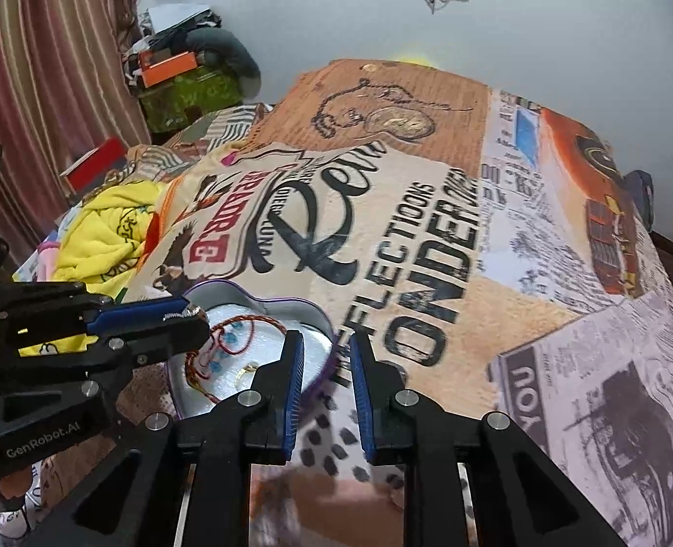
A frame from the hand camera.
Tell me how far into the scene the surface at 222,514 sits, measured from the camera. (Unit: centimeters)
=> 4 cm.
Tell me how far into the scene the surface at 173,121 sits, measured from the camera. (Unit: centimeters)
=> 131 cm.
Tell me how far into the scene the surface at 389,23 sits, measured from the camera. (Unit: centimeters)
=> 97 cm.
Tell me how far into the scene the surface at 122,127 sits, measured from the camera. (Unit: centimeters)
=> 129 cm.
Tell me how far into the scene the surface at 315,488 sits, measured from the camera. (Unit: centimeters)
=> 14 cm.
